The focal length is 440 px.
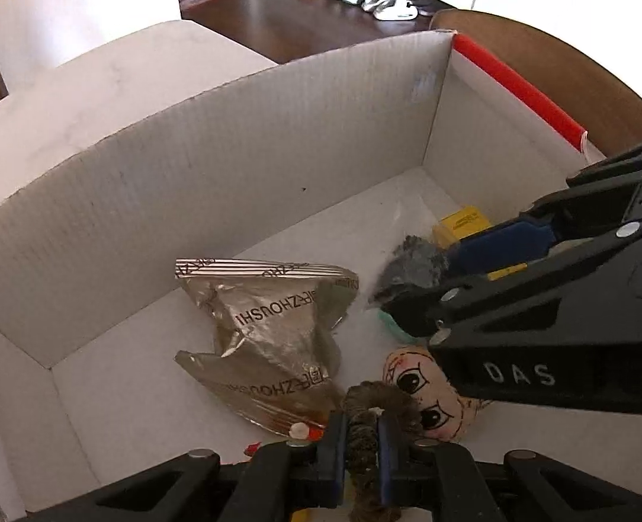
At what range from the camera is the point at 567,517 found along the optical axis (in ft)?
0.184

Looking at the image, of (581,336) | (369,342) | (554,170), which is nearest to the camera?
(581,336)

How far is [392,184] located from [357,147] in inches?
1.97

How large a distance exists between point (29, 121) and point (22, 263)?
275 mm

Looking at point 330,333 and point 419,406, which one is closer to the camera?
point 419,406

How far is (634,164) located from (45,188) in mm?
222

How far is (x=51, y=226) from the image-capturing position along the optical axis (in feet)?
0.538

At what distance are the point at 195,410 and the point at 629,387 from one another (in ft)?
0.633

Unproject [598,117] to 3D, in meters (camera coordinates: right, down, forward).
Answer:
(0.282, -0.160, 0.380)

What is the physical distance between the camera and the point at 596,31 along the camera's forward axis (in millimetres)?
1262

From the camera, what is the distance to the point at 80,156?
0.508 feet

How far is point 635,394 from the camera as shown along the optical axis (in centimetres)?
6.2

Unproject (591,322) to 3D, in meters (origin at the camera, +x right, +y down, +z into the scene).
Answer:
(0.050, 0.010, 0.071)

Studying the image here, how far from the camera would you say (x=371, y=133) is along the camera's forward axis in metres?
0.247

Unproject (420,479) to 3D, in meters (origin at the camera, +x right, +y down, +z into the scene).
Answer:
(0.021, 0.047, 0.086)

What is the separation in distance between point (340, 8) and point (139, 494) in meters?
2.403

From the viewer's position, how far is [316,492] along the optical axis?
8.8 centimetres

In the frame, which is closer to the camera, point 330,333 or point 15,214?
point 15,214

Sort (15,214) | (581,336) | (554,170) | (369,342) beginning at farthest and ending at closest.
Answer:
(369,342)
(554,170)
(15,214)
(581,336)

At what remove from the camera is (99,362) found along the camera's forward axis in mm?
218

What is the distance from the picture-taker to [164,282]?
23.4 cm

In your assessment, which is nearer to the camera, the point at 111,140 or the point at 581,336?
the point at 581,336

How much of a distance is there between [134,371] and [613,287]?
21.9 cm
